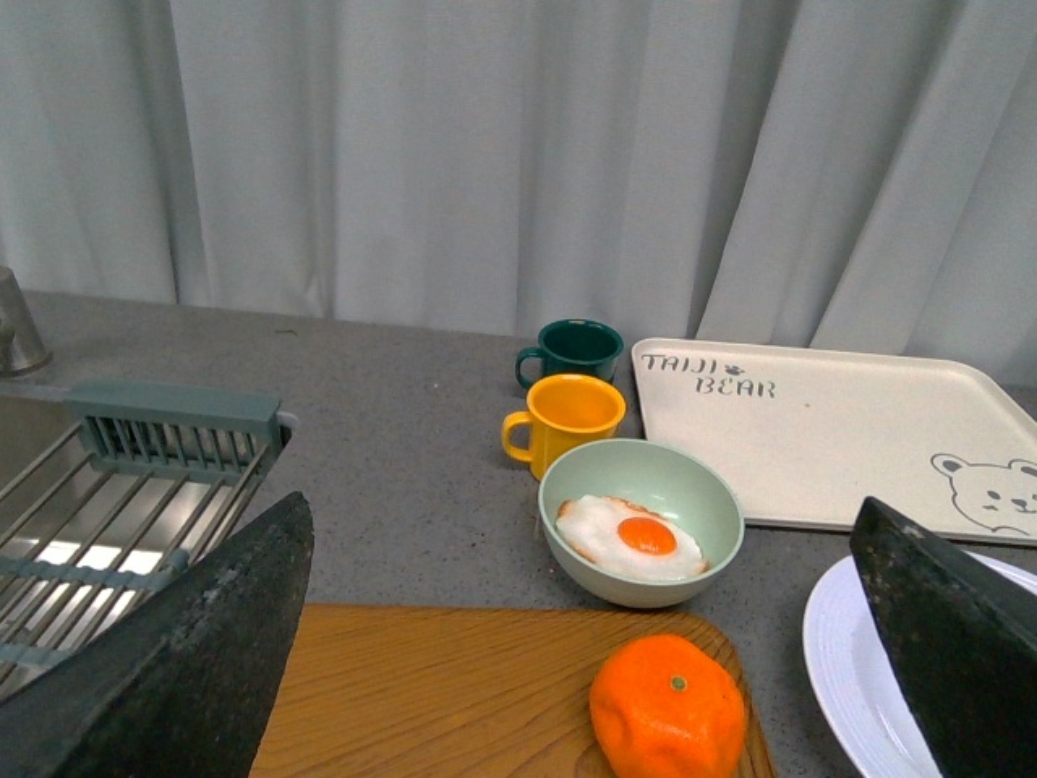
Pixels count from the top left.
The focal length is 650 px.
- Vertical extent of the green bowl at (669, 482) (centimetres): 5.6
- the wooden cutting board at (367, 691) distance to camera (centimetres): 35.2
